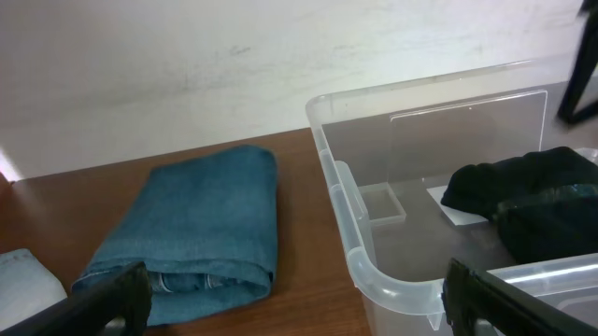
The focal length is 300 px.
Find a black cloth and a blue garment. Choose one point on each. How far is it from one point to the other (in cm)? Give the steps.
Black cloth: at (533, 191), depth ≈ 29.0 cm
Blue garment: at (196, 229), depth ≈ 31.7 cm
Difference in the image plane ≈ 33.6 cm
Depth difference = 31.7 − 29.0 = 2.7 cm
Total distance = √(difference in the image plane² + depth difference²) = √(33.6² + 2.7²) = 33.7 cm
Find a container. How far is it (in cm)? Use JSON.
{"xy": [402, 132], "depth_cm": 37.4}
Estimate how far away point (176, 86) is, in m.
0.572
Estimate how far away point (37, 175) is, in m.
0.638
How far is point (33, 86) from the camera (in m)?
0.554
